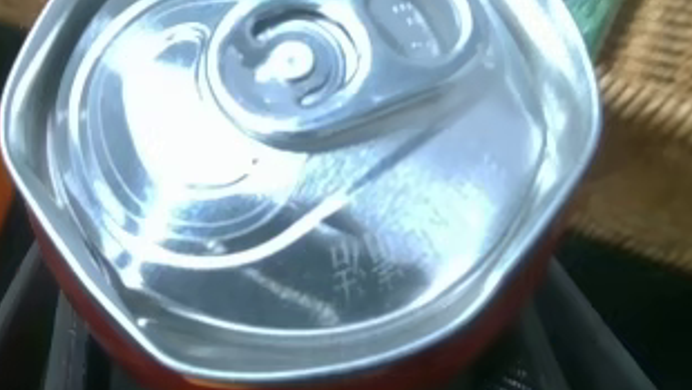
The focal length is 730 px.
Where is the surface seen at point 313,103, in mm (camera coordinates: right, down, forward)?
(-4, -11, 86)

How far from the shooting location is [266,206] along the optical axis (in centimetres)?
8.2

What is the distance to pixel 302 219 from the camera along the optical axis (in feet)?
0.270

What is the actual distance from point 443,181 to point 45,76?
50mm

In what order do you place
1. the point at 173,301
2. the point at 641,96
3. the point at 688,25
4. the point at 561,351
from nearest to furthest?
1. the point at 173,301
2. the point at 561,351
3. the point at 641,96
4. the point at 688,25

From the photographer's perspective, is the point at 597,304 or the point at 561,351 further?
the point at 597,304

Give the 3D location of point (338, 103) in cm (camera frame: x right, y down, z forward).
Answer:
(-0.1, -1.0, 8.6)

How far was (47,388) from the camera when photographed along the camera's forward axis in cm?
8.9

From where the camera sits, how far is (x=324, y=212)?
0.272 feet

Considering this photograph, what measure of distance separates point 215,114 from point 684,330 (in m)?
0.178

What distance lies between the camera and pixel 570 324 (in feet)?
0.362

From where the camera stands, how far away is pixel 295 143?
0.084m

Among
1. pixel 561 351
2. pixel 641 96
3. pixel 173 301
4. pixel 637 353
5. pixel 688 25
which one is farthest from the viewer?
pixel 688 25

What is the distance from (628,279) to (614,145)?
0.182 ft

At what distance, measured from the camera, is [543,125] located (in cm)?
9.3

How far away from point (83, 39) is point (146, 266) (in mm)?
32

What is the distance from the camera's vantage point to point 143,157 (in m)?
0.083

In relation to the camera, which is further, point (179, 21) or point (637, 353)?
point (637, 353)

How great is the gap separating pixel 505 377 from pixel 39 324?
0.068 meters

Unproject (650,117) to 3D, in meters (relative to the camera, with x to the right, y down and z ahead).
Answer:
(0.064, -0.016, 0.169)

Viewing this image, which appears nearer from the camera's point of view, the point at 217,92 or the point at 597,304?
the point at 217,92

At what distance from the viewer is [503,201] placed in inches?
3.46

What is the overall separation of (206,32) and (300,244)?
0.097 feet
